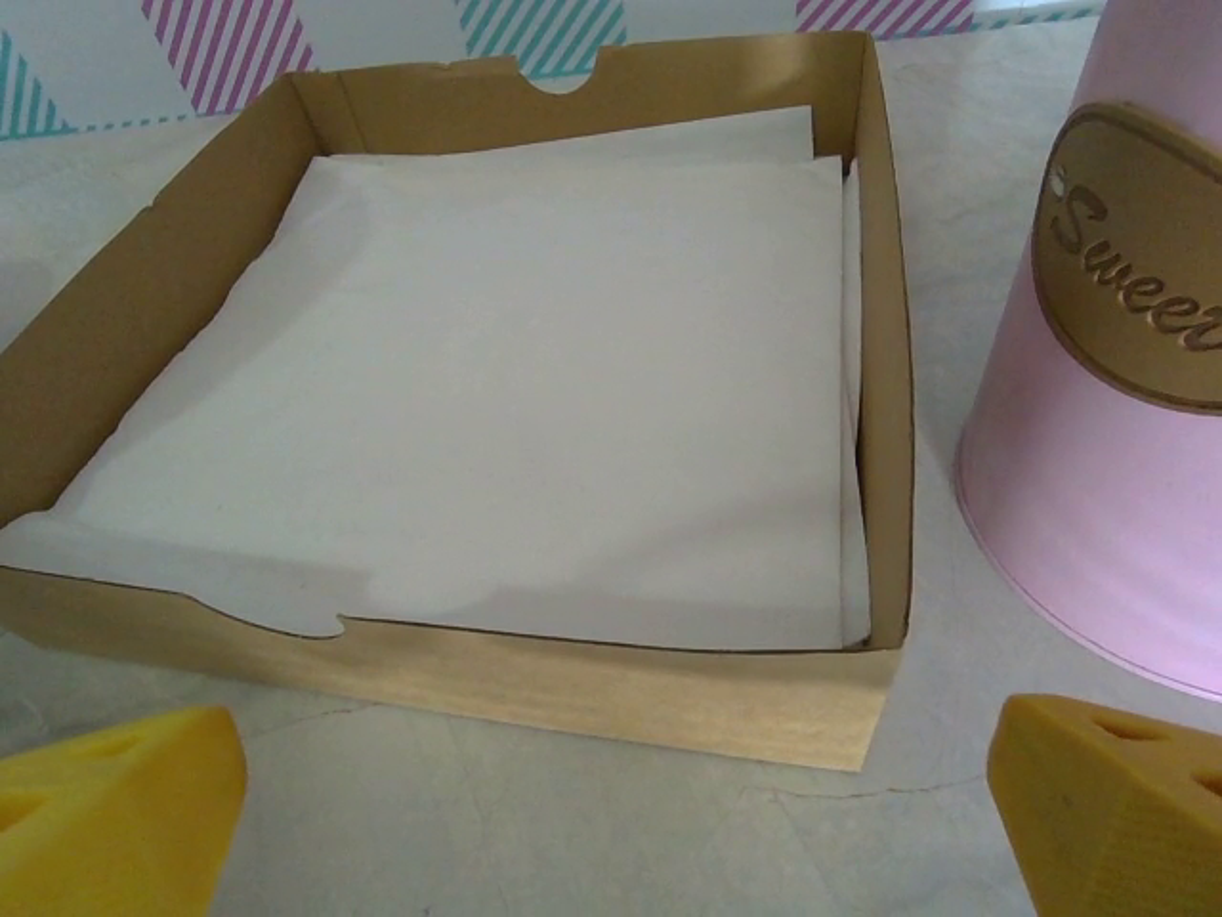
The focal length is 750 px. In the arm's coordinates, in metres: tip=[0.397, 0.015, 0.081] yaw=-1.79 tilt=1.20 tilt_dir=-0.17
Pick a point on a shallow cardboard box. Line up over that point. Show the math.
Shallow cardboard box: at (575, 669)
Spot straight below the gripper: (657, 882)
Offset right in the image ≈ -0.009 m
Offset up in the image ≈ 0.023 m
Image right, in the arm's axes = (cos(yaw), sin(yaw)) = (cos(-1.79), sin(-1.79)) = (-0.217, -0.976)
Image up, in the arm's axes = (-sin(yaw), cos(yaw)) = (0.976, -0.217)
Move = offset right * image right + offset up * image up = -0.009 * (-0.217, -0.976) + 0.023 * (0.976, -0.217) = (0.024, 0.004) m
Goal = tip + move = (0.397, 0.015) + (0.024, 0.004) = (0.421, 0.019) m
Distance to move = sqrt(0.024^2 + 0.004^2) = 0.024 m
Lined up to begin with (within 0.02 m)? 0.024 >= 0.02, so no
